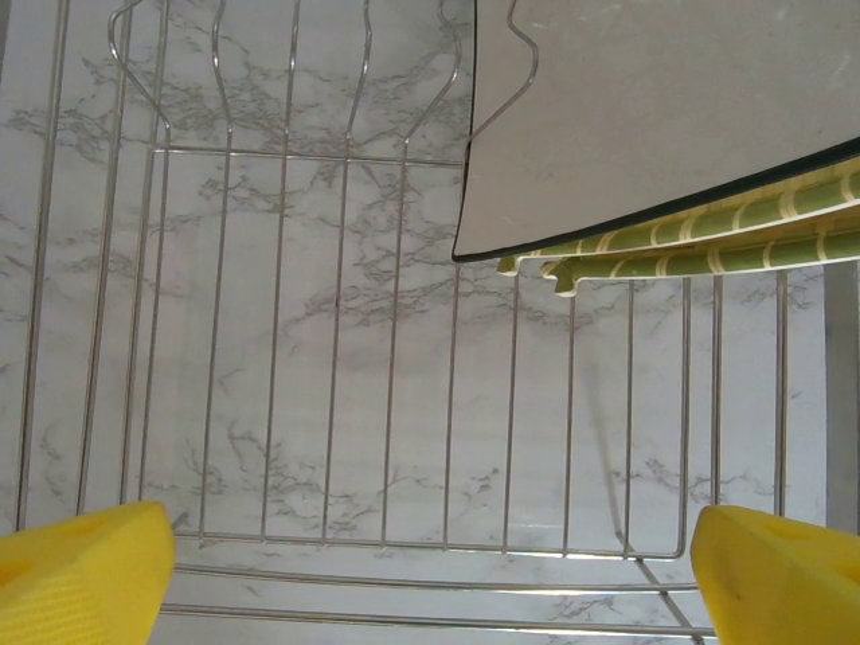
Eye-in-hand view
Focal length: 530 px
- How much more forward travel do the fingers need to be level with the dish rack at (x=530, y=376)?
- 18.4 cm
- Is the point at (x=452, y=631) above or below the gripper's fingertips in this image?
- Below
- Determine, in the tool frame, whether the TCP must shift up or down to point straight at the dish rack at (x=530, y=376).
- Down
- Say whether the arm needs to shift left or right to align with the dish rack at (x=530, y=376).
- Right
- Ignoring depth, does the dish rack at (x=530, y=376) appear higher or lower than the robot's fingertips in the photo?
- Higher
